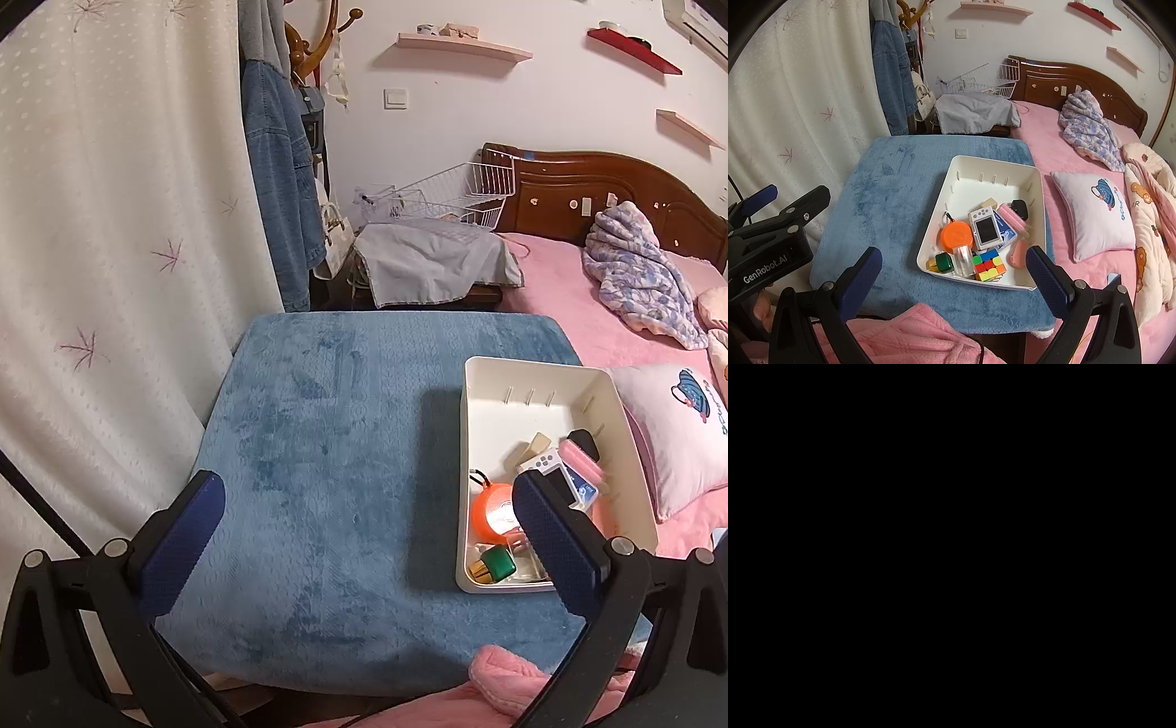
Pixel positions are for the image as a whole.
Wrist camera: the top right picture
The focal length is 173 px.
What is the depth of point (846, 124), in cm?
52.7
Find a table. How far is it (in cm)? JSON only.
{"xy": [885, 201], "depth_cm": 49.0}
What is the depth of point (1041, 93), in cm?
106.2
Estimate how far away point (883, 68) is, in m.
0.611
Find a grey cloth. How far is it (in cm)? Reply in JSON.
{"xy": [974, 112], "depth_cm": 100.4}
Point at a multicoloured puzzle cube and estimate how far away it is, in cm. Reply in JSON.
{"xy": [988, 265], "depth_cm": 31.9}
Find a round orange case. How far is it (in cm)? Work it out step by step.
Pixel: (957, 237)
Endpoints: (939, 241), (972, 232)
Size in the image = √((972 − 939)² + (241 − 232)²) = 34 px
True size ≈ 7.4 cm
Depth = focal length × true size ÷ size in the image = 173 × 7.4 ÷ 34 = 37.7 cm
